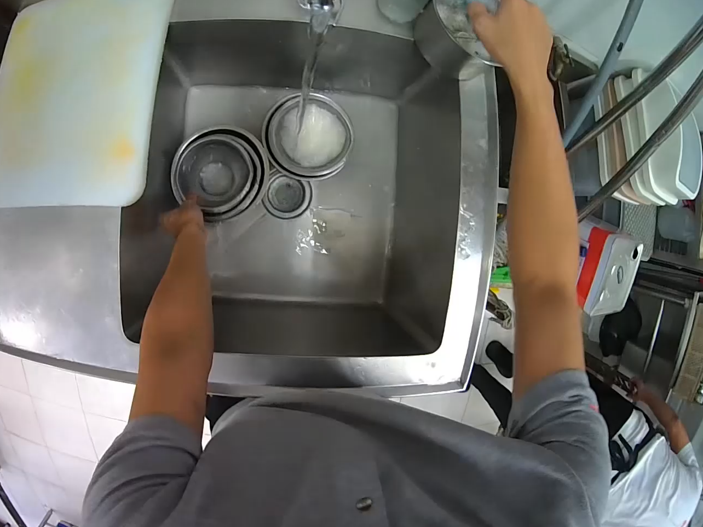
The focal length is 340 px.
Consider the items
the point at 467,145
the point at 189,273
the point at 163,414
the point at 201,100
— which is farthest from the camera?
the point at 201,100

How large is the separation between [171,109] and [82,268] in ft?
1.24

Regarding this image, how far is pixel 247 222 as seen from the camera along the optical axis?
0.74 metres

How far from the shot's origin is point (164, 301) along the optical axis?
0.36 m

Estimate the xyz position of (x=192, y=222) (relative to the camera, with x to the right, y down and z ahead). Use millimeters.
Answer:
(-255, -66, 496)

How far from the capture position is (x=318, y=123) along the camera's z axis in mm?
680

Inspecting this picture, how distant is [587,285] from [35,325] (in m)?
1.31

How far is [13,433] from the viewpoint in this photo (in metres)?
1.13

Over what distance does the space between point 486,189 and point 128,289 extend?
0.60 meters

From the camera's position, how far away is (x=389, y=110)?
0.74m

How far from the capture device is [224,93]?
66.9cm

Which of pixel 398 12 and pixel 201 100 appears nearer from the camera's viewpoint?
pixel 398 12

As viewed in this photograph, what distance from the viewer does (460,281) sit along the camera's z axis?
531mm

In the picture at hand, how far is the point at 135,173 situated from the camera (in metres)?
0.37

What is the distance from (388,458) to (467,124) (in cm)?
48.0

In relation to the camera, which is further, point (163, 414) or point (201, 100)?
point (201, 100)

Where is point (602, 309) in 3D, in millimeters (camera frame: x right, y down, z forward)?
(747, 133, 776)

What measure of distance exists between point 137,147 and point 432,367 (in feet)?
1.86

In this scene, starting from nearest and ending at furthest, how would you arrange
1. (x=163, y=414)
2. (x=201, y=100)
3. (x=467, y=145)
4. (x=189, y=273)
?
1. (x=163, y=414)
2. (x=189, y=273)
3. (x=467, y=145)
4. (x=201, y=100)

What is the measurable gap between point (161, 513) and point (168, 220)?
47.8 centimetres

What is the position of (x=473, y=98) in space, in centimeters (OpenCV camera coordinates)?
(21.4, -26.9, 48.7)

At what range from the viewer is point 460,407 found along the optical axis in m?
1.56
